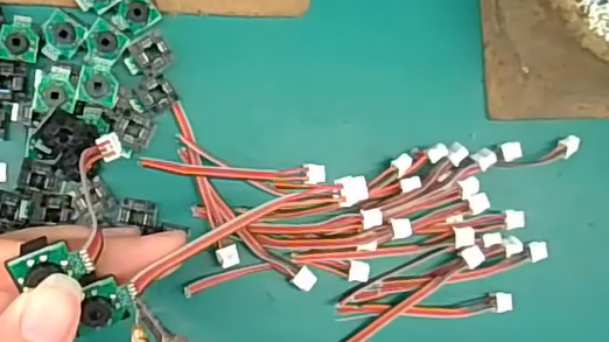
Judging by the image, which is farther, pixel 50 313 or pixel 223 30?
pixel 223 30

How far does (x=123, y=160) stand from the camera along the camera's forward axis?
254mm

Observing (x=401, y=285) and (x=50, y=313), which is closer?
(x=50, y=313)

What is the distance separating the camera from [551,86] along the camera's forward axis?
11.76 inches

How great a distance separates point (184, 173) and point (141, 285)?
0.103 metres

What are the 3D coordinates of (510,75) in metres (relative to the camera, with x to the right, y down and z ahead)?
(0.087, -0.041, 0.295)

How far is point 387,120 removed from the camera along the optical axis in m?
0.283

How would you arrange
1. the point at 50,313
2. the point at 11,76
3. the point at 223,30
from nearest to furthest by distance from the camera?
1. the point at 50,313
2. the point at 11,76
3. the point at 223,30

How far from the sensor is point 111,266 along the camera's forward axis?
0.530ft

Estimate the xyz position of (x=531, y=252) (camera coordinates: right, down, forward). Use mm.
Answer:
(94, 35, 291)

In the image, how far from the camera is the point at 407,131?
0.285m

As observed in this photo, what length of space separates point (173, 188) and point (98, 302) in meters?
0.106

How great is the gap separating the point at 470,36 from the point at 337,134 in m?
0.074

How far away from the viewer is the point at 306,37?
0.904 feet

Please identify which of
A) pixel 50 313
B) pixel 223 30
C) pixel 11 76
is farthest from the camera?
pixel 223 30

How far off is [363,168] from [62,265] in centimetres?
15.5

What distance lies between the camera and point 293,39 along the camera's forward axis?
10.82 inches

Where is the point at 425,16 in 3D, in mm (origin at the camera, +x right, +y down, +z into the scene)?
(50, -66, 291)

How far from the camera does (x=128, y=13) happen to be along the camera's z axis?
0.819 ft

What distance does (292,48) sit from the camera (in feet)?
0.901

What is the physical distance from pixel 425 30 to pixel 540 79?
5.4cm

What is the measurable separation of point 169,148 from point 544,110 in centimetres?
16.3

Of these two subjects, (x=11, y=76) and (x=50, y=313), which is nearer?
(x=50, y=313)
